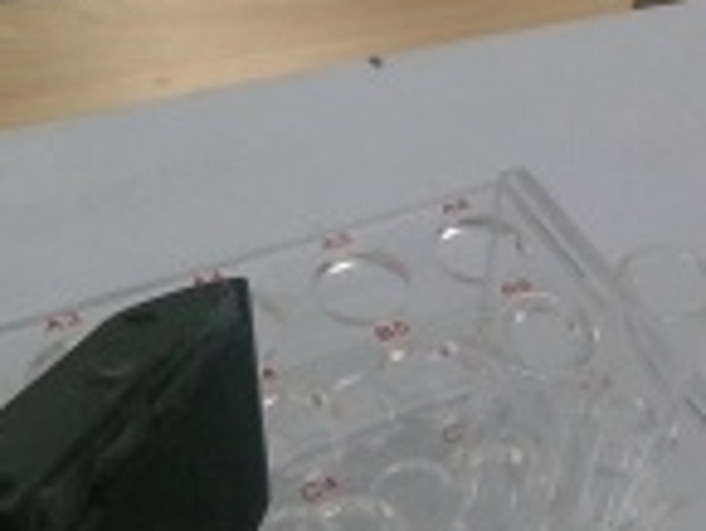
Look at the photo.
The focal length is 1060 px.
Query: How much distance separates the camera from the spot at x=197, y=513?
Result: approx. 8.3 centimeters
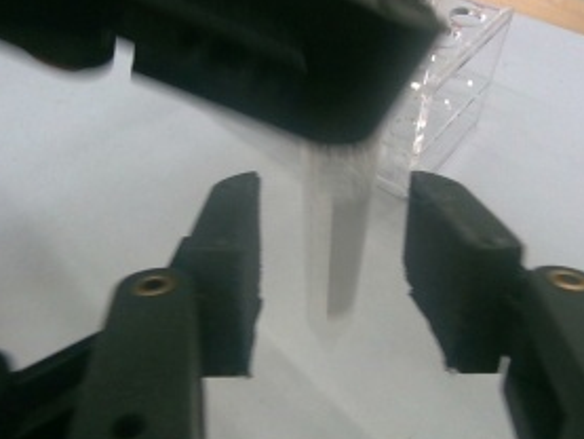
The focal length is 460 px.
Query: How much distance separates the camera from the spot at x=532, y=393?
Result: approx. 7.0 centimeters
